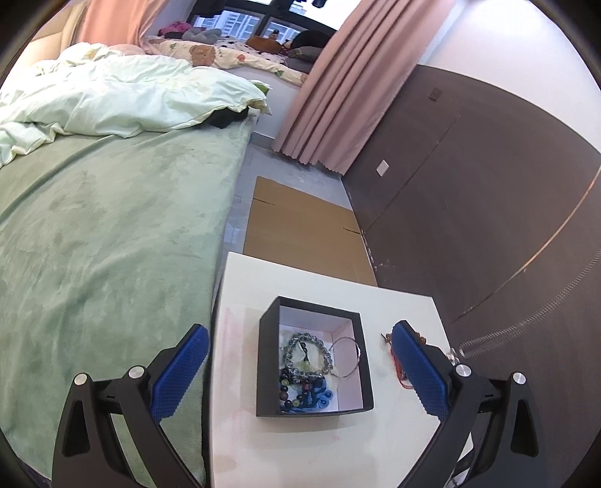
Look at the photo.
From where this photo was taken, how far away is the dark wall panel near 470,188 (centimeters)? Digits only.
73.9
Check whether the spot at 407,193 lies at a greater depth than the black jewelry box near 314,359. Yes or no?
yes
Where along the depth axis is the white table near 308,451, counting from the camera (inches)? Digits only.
7.2
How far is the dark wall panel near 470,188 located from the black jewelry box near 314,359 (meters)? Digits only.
0.935
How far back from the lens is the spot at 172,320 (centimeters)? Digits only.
21.9
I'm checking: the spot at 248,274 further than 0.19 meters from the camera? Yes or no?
yes
